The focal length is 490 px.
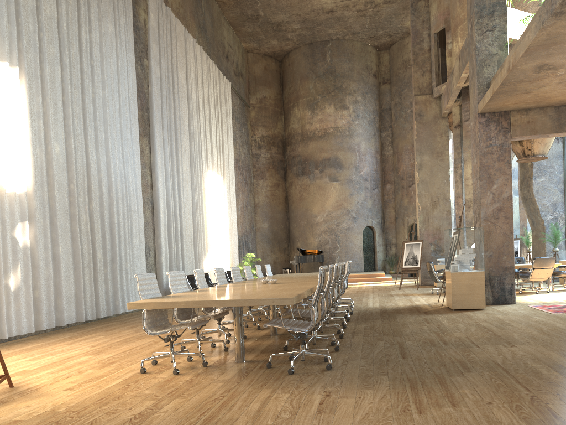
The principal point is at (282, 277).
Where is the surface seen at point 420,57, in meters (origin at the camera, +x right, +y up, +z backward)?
(4.71, 7.51, -16.58)

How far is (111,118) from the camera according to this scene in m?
10.9

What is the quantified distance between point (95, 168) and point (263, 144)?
51.0 feet

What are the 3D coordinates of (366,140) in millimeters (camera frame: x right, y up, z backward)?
(4123, 6786, -23919)

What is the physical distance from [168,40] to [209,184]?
4789mm

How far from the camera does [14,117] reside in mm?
7912

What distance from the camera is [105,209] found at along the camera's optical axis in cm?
1041

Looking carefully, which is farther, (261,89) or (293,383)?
(261,89)

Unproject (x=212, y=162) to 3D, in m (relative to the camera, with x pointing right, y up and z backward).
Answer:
(-2.57, 4.22, -17.73)

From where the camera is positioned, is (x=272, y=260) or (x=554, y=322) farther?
(x=272, y=260)

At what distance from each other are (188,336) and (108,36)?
7557 millimetres

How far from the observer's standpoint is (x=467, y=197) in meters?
15.7

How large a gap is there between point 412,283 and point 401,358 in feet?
46.2

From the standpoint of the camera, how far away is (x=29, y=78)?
325 inches

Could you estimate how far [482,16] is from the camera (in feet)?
31.6

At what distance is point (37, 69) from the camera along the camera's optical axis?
8469 millimetres

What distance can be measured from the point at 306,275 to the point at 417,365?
17.2 ft

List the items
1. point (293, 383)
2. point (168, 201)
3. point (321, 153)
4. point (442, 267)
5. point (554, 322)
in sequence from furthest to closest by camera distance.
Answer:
1. point (321, 153)
2. point (442, 267)
3. point (168, 201)
4. point (554, 322)
5. point (293, 383)

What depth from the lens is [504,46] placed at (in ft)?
31.5

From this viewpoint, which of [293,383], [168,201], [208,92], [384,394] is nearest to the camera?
[384,394]

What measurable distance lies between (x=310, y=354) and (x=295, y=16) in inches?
791

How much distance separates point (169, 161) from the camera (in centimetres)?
1391

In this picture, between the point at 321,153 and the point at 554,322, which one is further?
the point at 321,153
